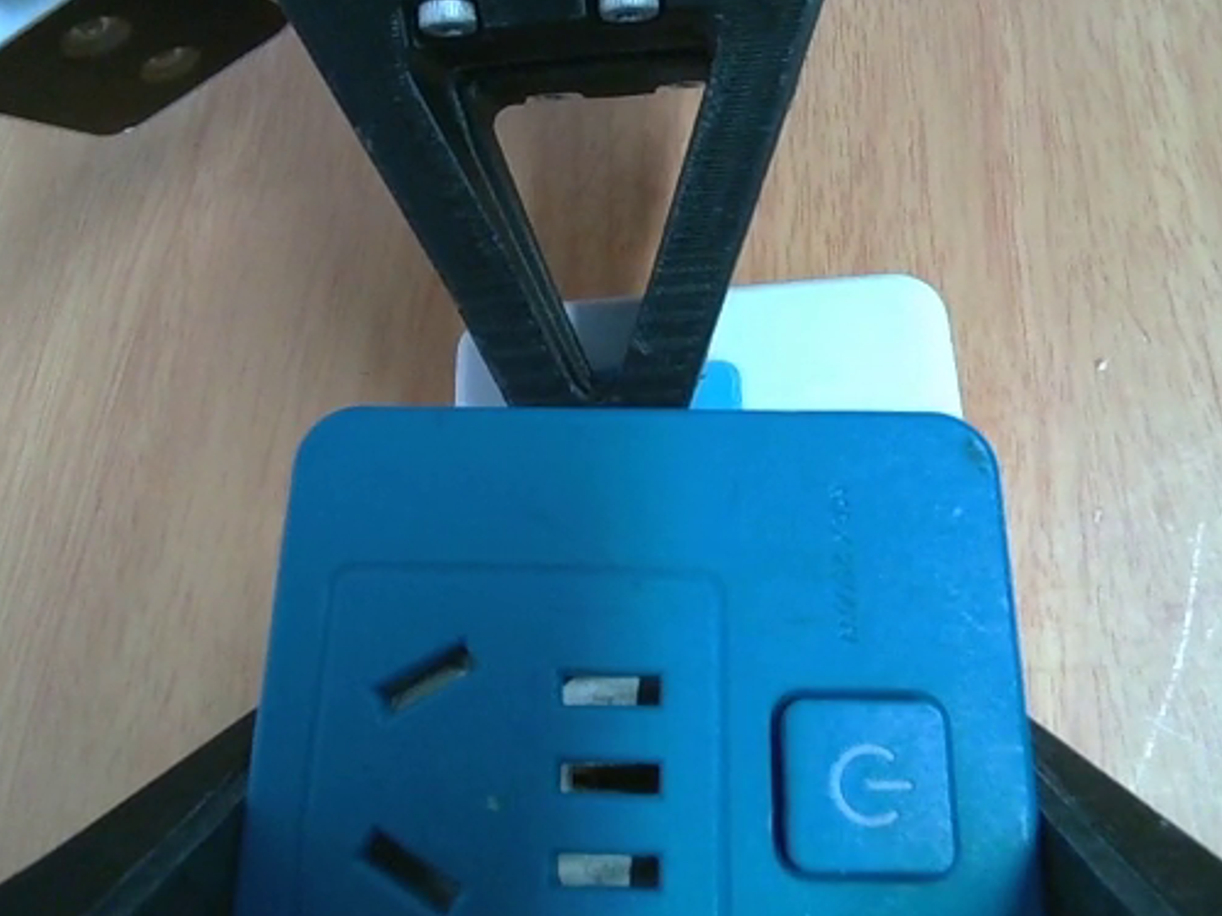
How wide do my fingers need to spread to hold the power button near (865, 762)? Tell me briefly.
About 0.5 inches, judging by the image.
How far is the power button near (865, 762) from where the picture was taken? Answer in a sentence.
I'd say 2.7 inches.
